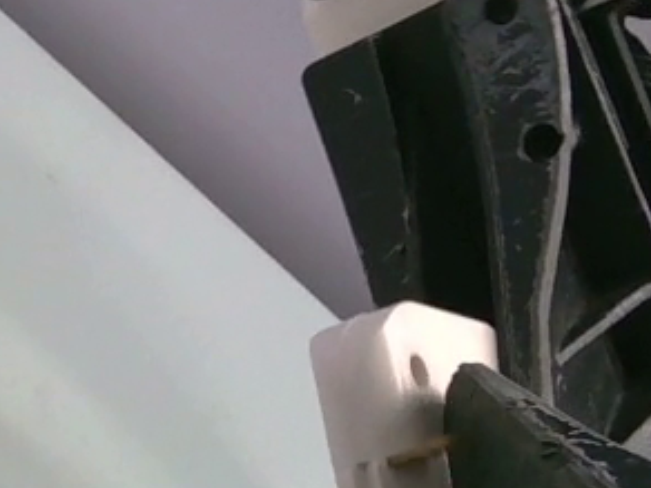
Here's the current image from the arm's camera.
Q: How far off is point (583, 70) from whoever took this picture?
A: Along the camera's viewing axis, point (583, 70) is 22.1 centimeters out.
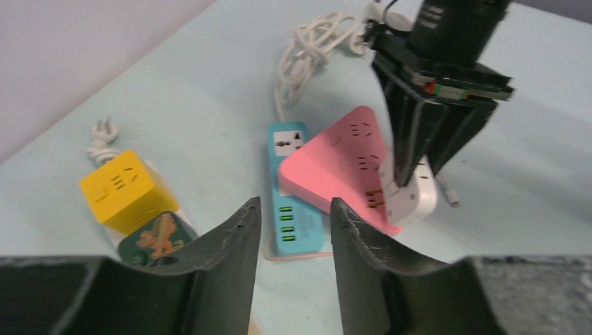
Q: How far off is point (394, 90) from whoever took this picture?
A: Along the camera's viewing axis, point (394, 90) is 25.8 centimeters out.
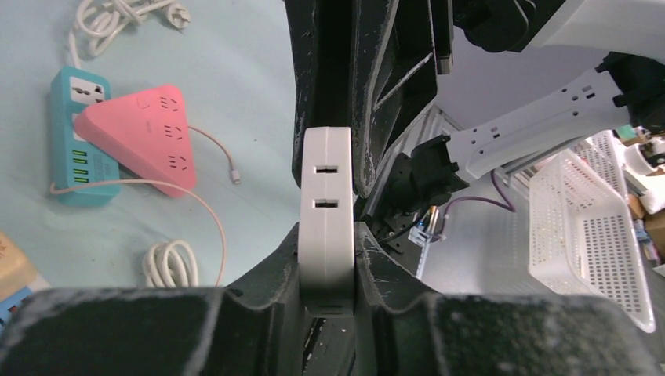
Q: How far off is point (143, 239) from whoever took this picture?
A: Along the camera's viewing axis, point (143, 239) is 38.5 centimeters out.
